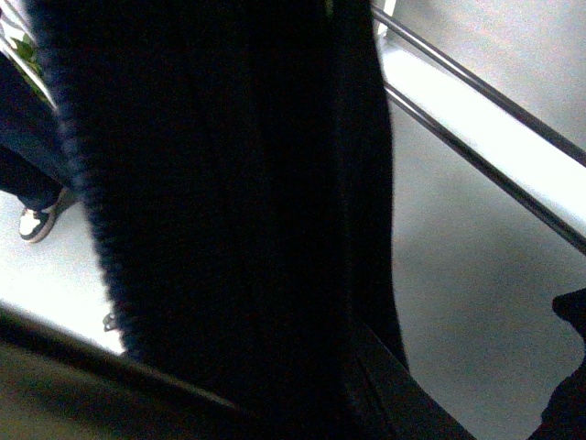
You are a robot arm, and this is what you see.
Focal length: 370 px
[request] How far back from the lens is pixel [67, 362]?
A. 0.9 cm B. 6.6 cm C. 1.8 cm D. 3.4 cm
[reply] B.
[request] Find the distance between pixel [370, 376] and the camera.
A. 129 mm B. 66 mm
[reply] B.
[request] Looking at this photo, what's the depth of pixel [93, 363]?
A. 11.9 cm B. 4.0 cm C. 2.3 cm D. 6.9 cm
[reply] D.
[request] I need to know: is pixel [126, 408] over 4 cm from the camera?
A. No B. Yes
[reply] B.
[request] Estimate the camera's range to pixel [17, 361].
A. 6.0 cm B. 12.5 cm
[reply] A.
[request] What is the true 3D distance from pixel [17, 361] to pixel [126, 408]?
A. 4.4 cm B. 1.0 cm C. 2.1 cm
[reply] C.
